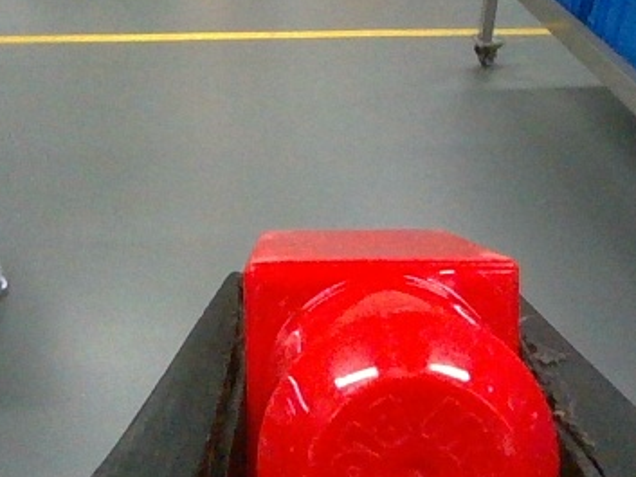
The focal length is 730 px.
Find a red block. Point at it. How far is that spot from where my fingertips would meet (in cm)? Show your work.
Where the fingertips would meet: at (361, 303), depth ≈ 10.1 cm
Red block: at (402, 436), depth ≈ 6.3 cm
Ahead = object depth - fingertip depth = 6.3 - 10.1 = -3.8 cm
Right of the fingertips ≈ 0.0 cm
Down from the fingertips ≈ 0.3 cm
Total distance = √(ahead² + right² + down²) = √((-3.8)² + 0.0² + 0.3²) = 3.8 cm
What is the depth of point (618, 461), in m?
0.065
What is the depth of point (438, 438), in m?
0.063
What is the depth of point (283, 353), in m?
0.076
